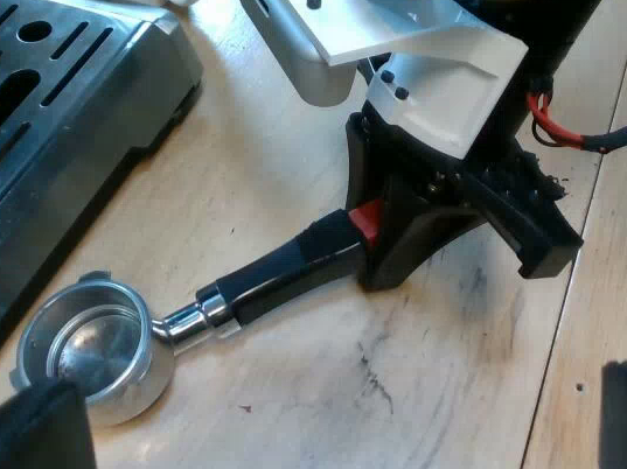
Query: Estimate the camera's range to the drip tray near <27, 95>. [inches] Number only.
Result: 15.3
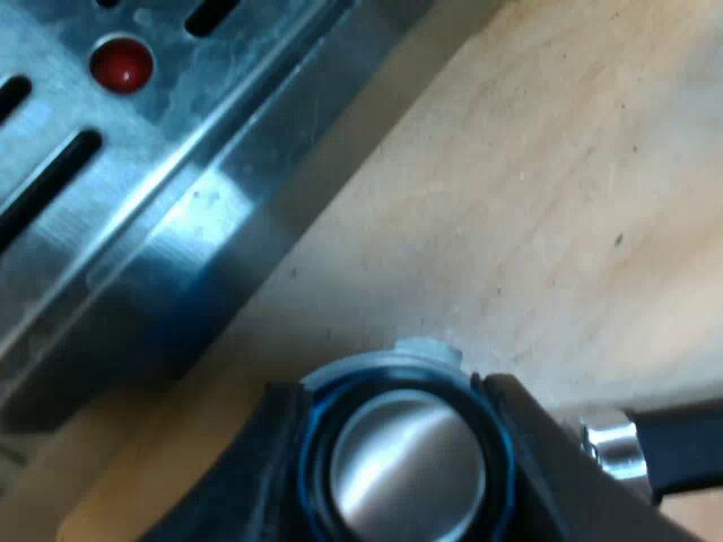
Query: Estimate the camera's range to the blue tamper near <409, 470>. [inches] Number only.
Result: 3.6
